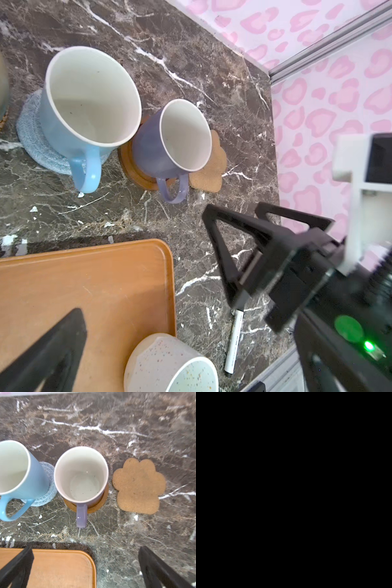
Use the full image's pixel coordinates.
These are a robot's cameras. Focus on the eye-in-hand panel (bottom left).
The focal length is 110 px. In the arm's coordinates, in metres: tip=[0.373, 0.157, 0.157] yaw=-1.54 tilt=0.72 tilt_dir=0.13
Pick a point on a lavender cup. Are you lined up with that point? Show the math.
Lavender cup: at (81, 477)
Where the gripper would land, going straight down: (90, 532)
Error right in the image ≈ -0.016 m
Error up in the image ≈ 0.119 m
Image right, in the arm's axes = (cos(yaw), sin(yaw)) = (cos(-1.54), sin(-1.54)) = (0.031, -1.000)
Image up, in the arm's axes = (-sin(yaw), cos(yaw)) = (1.000, 0.031)
Move = error right × image right + error up × image up = -0.016 × (0.031, -1.000) + 0.119 × (1.000, 0.031) = (0.119, 0.020) m
New position = tip + move = (0.373, 0.157) + (0.119, 0.020) = (0.492, 0.177) m
Distance to move = √(0.119² + 0.020²) = 0.121 m
Lined up (within 0.02 m)? 0.121 ≥ 0.02, so no
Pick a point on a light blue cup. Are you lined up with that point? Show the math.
Light blue cup: at (9, 470)
Where the gripper would land, going straight down: (90, 532)
Error right in the image ≈ -0.155 m
Error up in the image ≈ 0.116 m
Image right, in the arm's axes = (cos(yaw), sin(yaw)) = (cos(-1.54), sin(-1.54)) = (0.031, -1.000)
Image up, in the arm's axes = (-sin(yaw), cos(yaw)) = (1.000, 0.031)
Move = error right × image right + error up × image up = -0.155 × (0.031, -1.000) + 0.116 × (1.000, 0.031) = (0.111, 0.159) m
New position = tip + move = (0.373, 0.157) + (0.111, 0.159) = (0.484, 0.316) m
Distance to move = √(0.111² + 0.159²) = 0.194 m
Lined up (within 0.02 m)? 0.194 ≥ 0.02, so no
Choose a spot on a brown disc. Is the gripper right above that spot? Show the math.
Brown disc: at (98, 505)
Where the gripper would land, going straight down: (90, 532)
Error right in the image ≈ 0.021 m
Error up in the image ≈ 0.053 m
Image right, in the arm's axes = (cos(yaw), sin(yaw)) = (cos(-1.54), sin(-1.54)) = (0.031, -1.000)
Image up, in the arm's axes = (-sin(yaw), cos(yaw)) = (1.000, 0.031)
Move = error right × image right + error up × image up = 0.021 × (0.031, -1.000) + 0.053 × (1.000, 0.031) = (0.054, -0.019) m
New position = tip + move = (0.373, 0.157) + (0.054, -0.019) = (0.427, 0.138) m
Distance to move = √(0.054² + (-0.019)²) = 0.057 m
Lined up (within 0.02 m)? 0.057 ≥ 0.02, so no
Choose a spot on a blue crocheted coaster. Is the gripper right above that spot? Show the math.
Blue crocheted coaster: at (49, 493)
Where the gripper would land, going straight down: (90, 532)
Error right in the image ≈ -0.094 m
Error up in the image ≈ 0.083 m
Image right, in the arm's axes = (cos(yaw), sin(yaw)) = (cos(-1.54), sin(-1.54)) = (0.031, -1.000)
Image up, in the arm's axes = (-sin(yaw), cos(yaw)) = (1.000, 0.031)
Move = error right × image right + error up × image up = -0.094 × (0.031, -1.000) + 0.083 × (1.000, 0.031) = (0.080, 0.097) m
New position = tip + move = (0.373, 0.157) + (0.080, 0.097) = (0.453, 0.254) m
Distance to move = √(0.080² + 0.097²) = 0.126 m
Lined up (within 0.02 m)? 0.126 ≥ 0.02, so no
